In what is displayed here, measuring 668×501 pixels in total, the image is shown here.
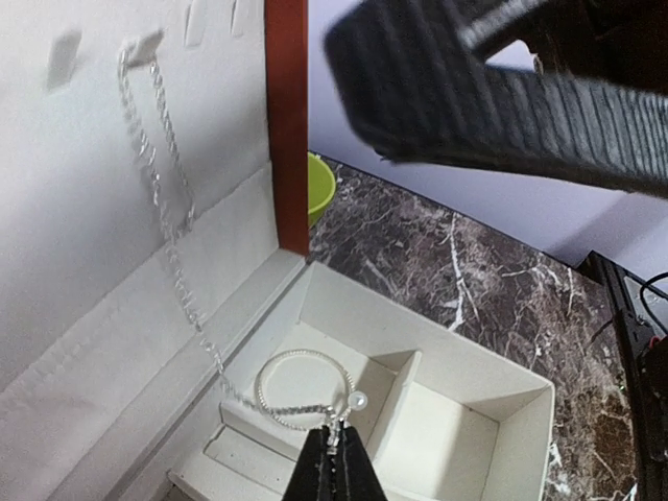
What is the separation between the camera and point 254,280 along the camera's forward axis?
0.187 m

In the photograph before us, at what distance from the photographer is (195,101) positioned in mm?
120

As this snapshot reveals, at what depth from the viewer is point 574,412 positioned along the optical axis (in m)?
0.228

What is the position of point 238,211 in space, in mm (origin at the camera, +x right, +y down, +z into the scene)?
(-41, -19, 165)

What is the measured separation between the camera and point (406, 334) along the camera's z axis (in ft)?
0.660

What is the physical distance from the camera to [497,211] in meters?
0.454

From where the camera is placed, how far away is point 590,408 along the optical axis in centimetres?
23.3

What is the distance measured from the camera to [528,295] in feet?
1.052

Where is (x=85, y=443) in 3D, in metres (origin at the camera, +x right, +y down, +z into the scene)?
(-0.092, 0.073, 0.102)

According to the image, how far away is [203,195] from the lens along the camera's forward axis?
14.1 centimetres

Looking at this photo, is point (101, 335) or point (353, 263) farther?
point (353, 263)

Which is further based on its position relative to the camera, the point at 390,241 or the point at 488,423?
the point at 390,241

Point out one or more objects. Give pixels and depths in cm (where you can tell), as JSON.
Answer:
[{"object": "pearl", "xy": [358, 401], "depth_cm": 19.4}, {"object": "fine silver chain", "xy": [172, 239]}]

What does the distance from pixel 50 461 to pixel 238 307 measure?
113 millimetres

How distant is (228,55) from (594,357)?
1.274 ft

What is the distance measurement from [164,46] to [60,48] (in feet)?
0.124

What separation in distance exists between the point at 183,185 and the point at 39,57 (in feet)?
0.242

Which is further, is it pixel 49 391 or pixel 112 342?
pixel 112 342
